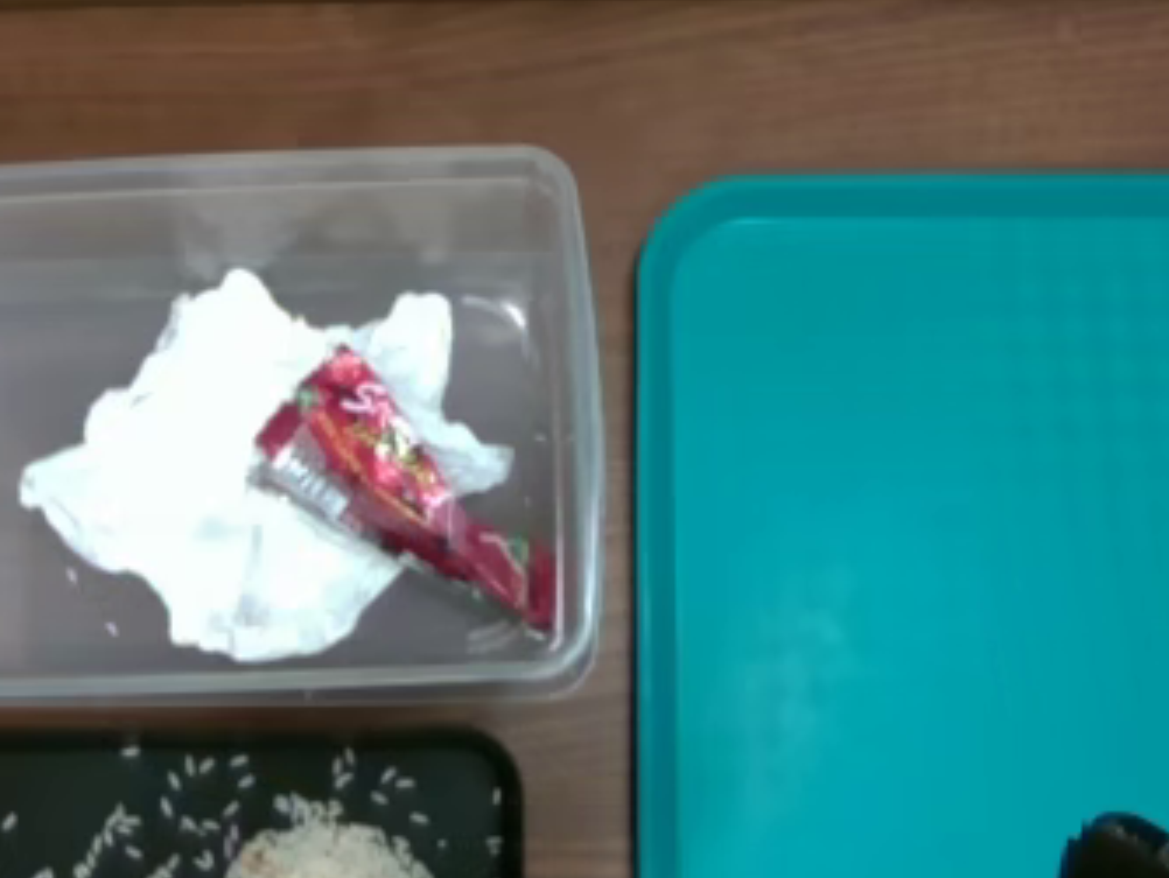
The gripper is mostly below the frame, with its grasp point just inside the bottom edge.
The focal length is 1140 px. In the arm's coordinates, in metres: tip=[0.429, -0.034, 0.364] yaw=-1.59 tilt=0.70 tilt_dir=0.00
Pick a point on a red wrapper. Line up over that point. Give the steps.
Red wrapper: pixel (348, 466)
Where the gripper would land: (535, 763)
Gap right in the picture ≈ -0.071 m
Gap up in the picture ≈ 0.109 m
Picture right, in the arm's axes = (cos(yaw), sin(yaw)) = (cos(-1.59), sin(-1.59)) = (-0.019, -1.000)
Picture up, in the arm's axes = (-sin(yaw), cos(yaw)) = (1.000, -0.019)
Move = gap right * picture right + gap up * picture up = -0.071 * (-0.019, -1.000) + 0.109 * (1.000, -0.019) = (0.110, 0.069) m
Target = tip + move = (0.429, -0.034) + (0.110, 0.069) = (0.539, 0.035) m
Length of the move = sqrt(0.110^2 + 0.069^2) = 0.130 m
Lined up to begin with (within 0.02 m)? 0.130 >= 0.02, so no
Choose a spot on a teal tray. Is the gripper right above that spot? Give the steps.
Teal tray: pixel (1030, 599)
Where the gripper would land: (535, 763)
Gap right in the picture ≈ 0.200 m
Gap up in the picture ≈ 0.065 m
Picture right, in the arm's axes = (cos(yaw), sin(yaw)) = (cos(-1.59), sin(-1.59)) = (-0.019, -1.000)
Picture up, in the arm's axes = (-sin(yaw), cos(yaw)) = (1.000, -0.019)
Move = gap right * picture right + gap up * picture up = 0.200 * (-0.019, -1.000) + 0.065 * (1.000, -0.019) = (0.061, -0.201) m
Target = tip + move = (0.429, -0.034) + (0.061, -0.201) = (0.490, -0.235) m
Length of the move = sqrt(0.061^2 + (-0.201)^2) = 0.210 m
Lined up (within 0.02 m)? 0.210 >= 0.02, so no
